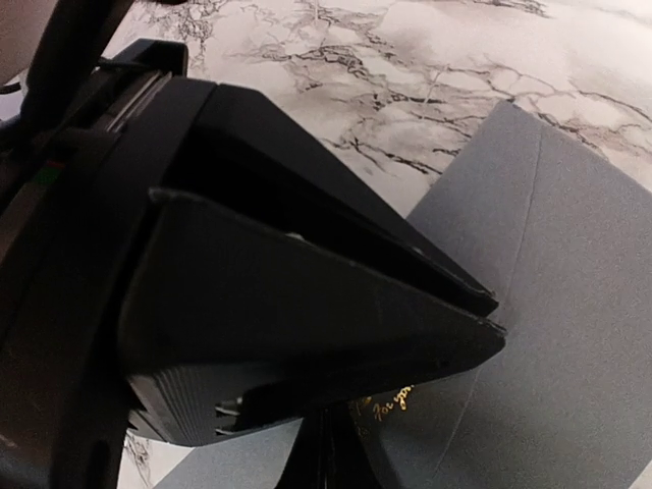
Depth estimate for the point at (576, 374), please. (Unit: inches)
Answer: 2.8 in
Between the point at (576, 374) and the point at (405, 66), how far is it (inches)?
Answer: 5.0 in
The point at (524, 155) nearer to the lens than the point at (238, 76)? (yes/no)
Answer: yes
The point at (317, 257): less than 4 in from camera? (yes/no)
Answer: yes
